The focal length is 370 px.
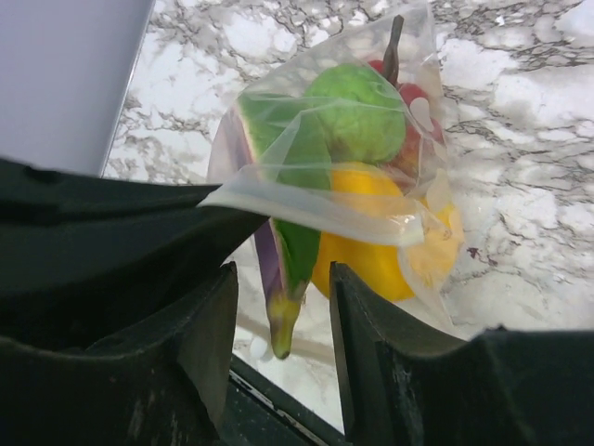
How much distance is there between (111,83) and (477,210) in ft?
1.850

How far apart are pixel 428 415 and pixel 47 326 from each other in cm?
9.5

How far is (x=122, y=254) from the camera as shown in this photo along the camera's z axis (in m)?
0.095

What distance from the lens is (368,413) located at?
78 mm

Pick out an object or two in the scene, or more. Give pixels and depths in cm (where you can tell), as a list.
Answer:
- purple-and-green stem (286, 280): 17.6 cm
- bag (408, 139)

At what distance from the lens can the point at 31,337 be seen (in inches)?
3.43

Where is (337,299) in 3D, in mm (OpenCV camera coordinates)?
(13, 27, 131)

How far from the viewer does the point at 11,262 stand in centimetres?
7.3

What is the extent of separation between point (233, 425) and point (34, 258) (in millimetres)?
398

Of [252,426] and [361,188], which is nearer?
[361,188]

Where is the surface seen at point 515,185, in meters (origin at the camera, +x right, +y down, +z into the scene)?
(0.174, -0.033, 0.292)

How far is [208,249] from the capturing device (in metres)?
0.128

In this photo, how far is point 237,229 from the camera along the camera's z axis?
0.444 feet

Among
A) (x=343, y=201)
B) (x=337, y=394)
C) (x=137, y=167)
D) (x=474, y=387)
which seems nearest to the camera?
(x=474, y=387)

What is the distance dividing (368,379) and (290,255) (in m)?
0.097

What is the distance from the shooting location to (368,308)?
0.310 feet

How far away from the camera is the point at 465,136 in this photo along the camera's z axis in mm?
312

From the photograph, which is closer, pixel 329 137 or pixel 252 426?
pixel 329 137
